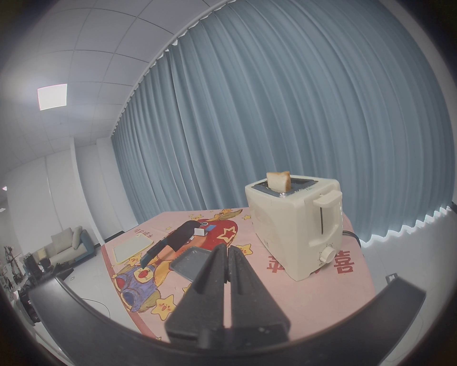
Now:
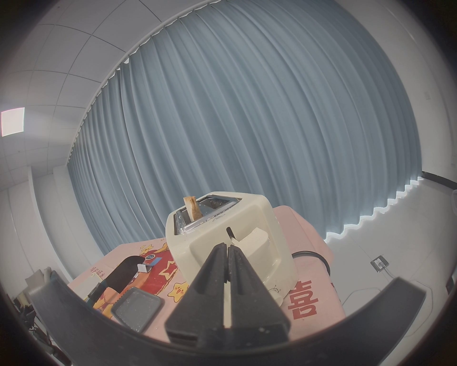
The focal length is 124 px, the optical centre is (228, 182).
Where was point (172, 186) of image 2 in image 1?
[218, 166]
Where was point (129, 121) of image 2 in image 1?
[181, 102]
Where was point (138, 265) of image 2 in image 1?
[195, 229]
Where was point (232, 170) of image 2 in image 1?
[279, 160]
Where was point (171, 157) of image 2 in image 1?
[222, 139]
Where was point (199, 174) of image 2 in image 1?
[247, 158]
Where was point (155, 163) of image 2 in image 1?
[205, 143]
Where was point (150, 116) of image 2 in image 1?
[203, 99]
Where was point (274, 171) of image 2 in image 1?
[318, 167]
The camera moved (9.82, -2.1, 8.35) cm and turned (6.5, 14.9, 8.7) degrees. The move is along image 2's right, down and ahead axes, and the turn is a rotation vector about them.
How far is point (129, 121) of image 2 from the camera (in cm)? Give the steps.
Same point in image 1: (181, 102)
Lens distortion: too large to triangulate
Estimated depth ≈ 100.4 cm
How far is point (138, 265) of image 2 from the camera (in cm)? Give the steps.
Same point in image 1: (195, 229)
Lens distortion: too large to triangulate
Estimated depth ≈ 31.6 cm
